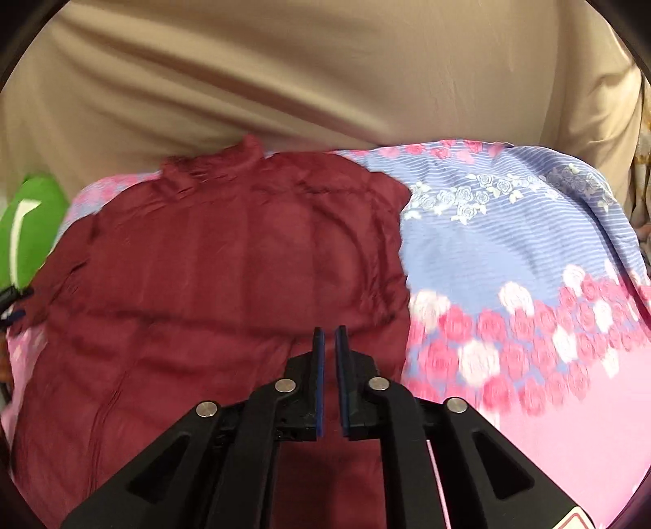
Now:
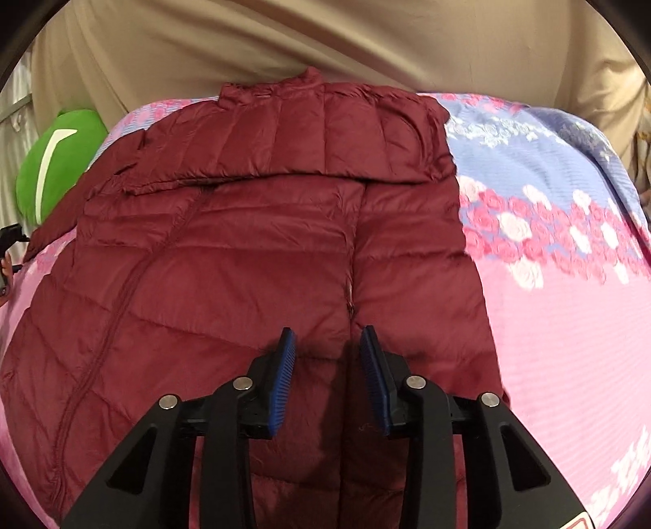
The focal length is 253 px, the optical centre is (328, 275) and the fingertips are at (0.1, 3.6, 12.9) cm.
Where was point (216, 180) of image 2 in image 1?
[149, 315]
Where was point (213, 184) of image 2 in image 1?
[148, 319]
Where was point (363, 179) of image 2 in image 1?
[288, 335]
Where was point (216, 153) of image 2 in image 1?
[144, 281]
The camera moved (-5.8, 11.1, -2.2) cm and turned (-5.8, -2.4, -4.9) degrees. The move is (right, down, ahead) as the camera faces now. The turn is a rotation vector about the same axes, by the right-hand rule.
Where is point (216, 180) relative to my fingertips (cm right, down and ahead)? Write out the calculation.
Match in image 1: (149, 315)
Lens distortion: too large to triangulate
Estimated depth: about 24.5 cm
Right of the camera: about -12.3 cm
Down from the camera: about -10.4 cm
From the fingertips = (right, down, depth) - fingertips = (-12.3, -10.4, 24.5) - (0.1, 3.6, 12.9) = (-12.4, -14.0, 11.6) cm
If I closed now, would that point be between the fingertips? no
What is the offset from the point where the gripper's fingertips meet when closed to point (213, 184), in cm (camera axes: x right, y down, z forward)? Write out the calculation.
Match in image 1: (148, 319)
Lens distortion: too large to triangulate
Estimated depth: about 25.2 cm
Right of the camera: about -12.9 cm
Down from the camera: about -10.2 cm
From the fingertips = (right, down, depth) - fingertips = (-12.9, -10.2, 25.2) - (0.1, 3.6, 12.9) = (-13.0, -13.8, 12.3) cm
If I closed now, would that point be between the fingertips? no
